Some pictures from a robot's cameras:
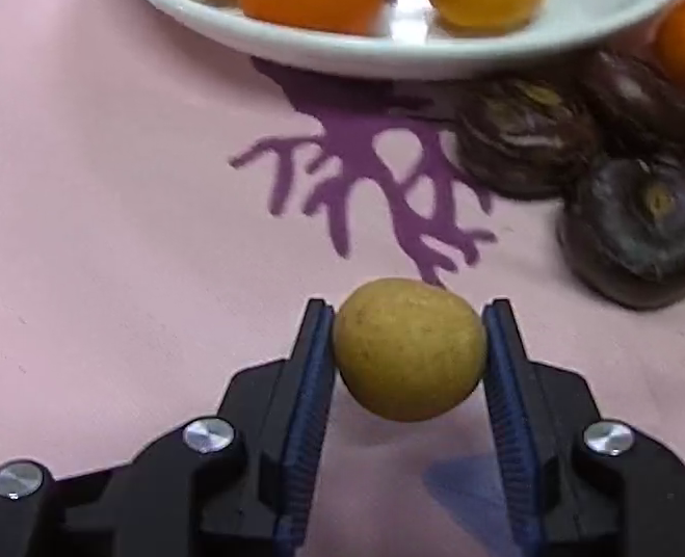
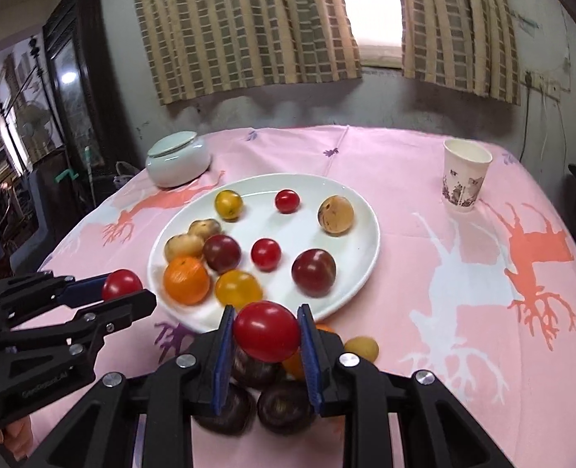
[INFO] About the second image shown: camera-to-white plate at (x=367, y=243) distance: 249 mm
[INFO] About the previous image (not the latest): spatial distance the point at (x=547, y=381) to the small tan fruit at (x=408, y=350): 25 mm
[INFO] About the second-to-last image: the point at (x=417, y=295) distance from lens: 115 mm
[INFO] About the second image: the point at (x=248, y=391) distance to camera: 164 mm
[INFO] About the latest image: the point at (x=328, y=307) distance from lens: 183 mm
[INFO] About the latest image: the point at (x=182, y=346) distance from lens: 205 mm
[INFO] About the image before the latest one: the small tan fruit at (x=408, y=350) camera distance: 109 mm
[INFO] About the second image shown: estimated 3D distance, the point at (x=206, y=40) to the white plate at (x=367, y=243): 1102 mm
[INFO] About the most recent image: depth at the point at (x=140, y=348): 207 mm
